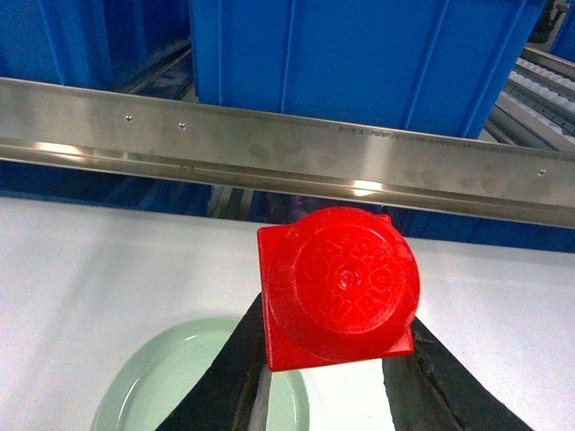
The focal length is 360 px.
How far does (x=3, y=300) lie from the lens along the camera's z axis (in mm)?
385

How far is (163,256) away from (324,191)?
217mm

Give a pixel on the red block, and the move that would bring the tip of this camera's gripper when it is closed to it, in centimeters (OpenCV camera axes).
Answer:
(336, 286), offset (-0.1, -1.1, -3.5)

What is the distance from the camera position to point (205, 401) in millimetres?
62

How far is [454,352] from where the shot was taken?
0.411 meters

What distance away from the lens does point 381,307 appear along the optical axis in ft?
0.214

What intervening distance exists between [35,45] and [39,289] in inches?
9.98

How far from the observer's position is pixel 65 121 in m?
0.383

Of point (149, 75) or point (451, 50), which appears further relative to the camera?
point (149, 75)

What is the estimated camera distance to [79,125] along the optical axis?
38.6cm

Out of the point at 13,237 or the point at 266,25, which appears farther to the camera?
the point at 13,237

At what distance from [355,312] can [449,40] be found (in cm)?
35.8

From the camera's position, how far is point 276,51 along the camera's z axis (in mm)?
343

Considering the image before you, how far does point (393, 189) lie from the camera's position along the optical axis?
0.436 meters

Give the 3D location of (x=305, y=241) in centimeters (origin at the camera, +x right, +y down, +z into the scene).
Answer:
(0.2, 0.3, 6.8)

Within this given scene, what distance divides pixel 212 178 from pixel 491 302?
1.282 ft

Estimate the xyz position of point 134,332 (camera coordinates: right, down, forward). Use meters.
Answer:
(-0.168, 0.114, 0.376)

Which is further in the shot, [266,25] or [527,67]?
[527,67]
